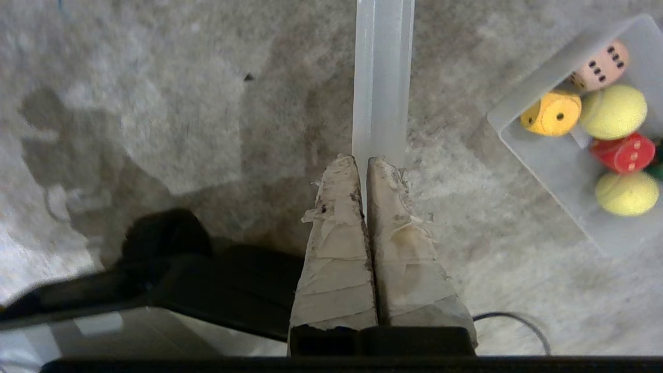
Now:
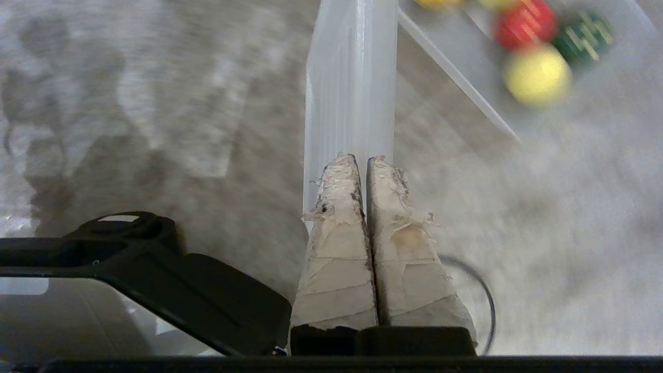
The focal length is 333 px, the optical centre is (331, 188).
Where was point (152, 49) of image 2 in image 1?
[185, 150]
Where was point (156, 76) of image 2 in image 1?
[196, 173]
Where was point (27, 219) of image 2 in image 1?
hidden
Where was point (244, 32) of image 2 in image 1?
[265, 118]
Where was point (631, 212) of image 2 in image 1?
out of view
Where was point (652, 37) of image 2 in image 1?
out of view
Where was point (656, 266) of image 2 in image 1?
out of view
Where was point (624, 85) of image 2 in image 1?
out of view
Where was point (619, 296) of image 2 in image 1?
out of view
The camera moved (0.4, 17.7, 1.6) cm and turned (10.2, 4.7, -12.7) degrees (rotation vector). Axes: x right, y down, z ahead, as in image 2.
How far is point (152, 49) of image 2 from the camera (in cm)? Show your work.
Match in image 1: (185, 150)
Lens distortion: small
With the camera's turn undone = (185, 150) rotated by (-10.2, -4.7, 12.7) degrees = (159, 174)
Disparity in y = 174 - 49 = 125 px
Pixels from centre = 174 - 188 = -14 px
Depth = (focal length * move down - pixels from centre * move ahead) / disparity = (333 * 17.7 - (-14) * 1.6) / 125 = (5894.1 - (-22.4)) / 125 = 5916.5 / 125 = 47.3 cm
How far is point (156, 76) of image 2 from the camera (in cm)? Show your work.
Match in image 1: (196, 173)
Lens distortion: small
With the camera's turn undone = (196, 173) rotated by (-10.2, -4.7, 12.7) degrees = (164, 199)
Disparity in y = 199 - 76 = 123 px
Pixels from centre = 199 - 188 = 11 px
Depth = (focal length * move down - pixels from centre * move ahead) / disparity = (333 * 17.7 - 11 * 1.6) / 123 = (5894.1 - 17.6) / 123 = 5876.5 / 123 = 47.8 cm
